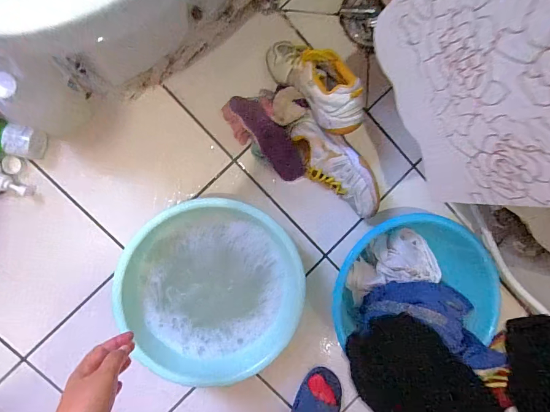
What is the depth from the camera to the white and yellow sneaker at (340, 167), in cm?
75.6
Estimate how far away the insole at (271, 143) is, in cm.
75.3
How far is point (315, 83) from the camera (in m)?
0.646
